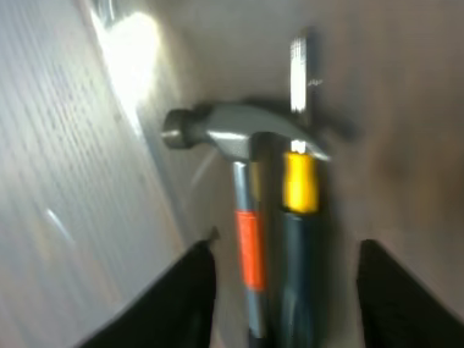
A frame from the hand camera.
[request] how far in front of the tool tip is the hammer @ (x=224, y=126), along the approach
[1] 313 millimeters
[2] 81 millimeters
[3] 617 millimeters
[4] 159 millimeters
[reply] [2] 81 millimeters
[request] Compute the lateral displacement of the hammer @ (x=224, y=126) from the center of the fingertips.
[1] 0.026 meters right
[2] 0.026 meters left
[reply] [2] 0.026 meters left
